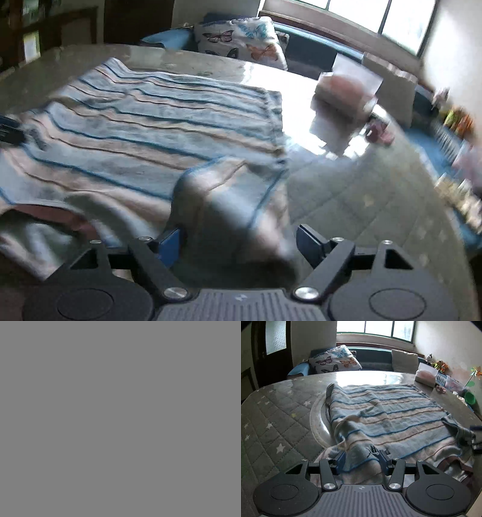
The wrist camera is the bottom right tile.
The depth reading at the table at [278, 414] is 0.26 metres.
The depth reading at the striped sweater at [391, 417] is 0.28 metres.
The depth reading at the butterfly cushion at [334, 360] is 1.27 metres.
